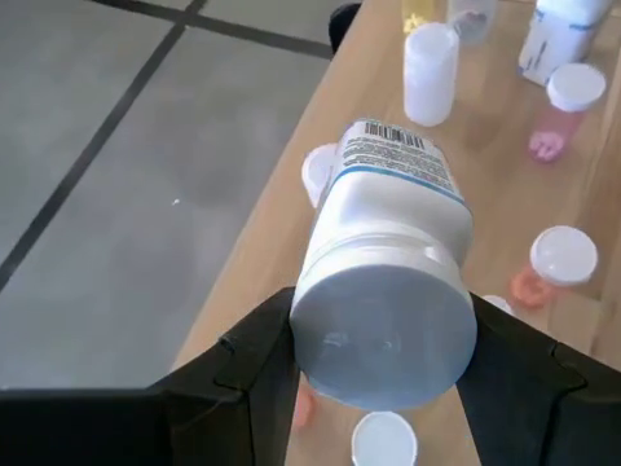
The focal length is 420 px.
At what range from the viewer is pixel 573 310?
349mm

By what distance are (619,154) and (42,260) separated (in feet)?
5.64

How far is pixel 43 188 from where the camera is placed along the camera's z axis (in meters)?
1.69

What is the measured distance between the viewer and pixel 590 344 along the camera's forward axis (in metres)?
0.34

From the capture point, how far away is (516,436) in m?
0.07

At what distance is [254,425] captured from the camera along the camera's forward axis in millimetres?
64

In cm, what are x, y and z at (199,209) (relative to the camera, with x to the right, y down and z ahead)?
(-38.0, -8.3, 148.9)

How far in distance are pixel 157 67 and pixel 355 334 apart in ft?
6.46

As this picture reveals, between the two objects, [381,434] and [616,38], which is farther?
[616,38]

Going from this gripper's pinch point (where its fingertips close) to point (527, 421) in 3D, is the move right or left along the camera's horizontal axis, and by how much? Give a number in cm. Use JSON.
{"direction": "right", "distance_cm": 1.6}

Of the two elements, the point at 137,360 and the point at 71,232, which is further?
the point at 71,232

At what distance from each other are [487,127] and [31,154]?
76.99 inches

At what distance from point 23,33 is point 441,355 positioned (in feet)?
8.56

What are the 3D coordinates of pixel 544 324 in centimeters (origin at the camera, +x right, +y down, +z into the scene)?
(12.9, 5.0, 22.1)

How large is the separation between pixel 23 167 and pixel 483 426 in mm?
2059

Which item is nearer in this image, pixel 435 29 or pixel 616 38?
pixel 435 29

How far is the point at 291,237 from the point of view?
0.903 ft

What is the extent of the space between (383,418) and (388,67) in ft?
0.82

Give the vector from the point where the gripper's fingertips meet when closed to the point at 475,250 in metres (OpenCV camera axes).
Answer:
(0.080, -0.010, 0.135)

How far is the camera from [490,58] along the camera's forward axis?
0.29 metres

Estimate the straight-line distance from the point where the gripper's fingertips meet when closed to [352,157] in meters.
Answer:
0.04

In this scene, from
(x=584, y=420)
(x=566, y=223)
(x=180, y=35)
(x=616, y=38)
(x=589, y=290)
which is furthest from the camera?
(x=180, y=35)

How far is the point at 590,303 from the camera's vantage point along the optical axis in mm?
348

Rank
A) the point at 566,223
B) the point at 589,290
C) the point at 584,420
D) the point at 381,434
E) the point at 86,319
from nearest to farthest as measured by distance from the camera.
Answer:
the point at 584,420, the point at 381,434, the point at 566,223, the point at 589,290, the point at 86,319

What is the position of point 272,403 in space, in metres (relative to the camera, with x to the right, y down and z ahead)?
(-0.007, 0.030, 0.073)

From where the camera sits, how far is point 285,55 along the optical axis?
5.516 ft

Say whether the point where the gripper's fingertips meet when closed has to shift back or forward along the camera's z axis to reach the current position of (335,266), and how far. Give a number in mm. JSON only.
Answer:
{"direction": "back", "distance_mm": 26}
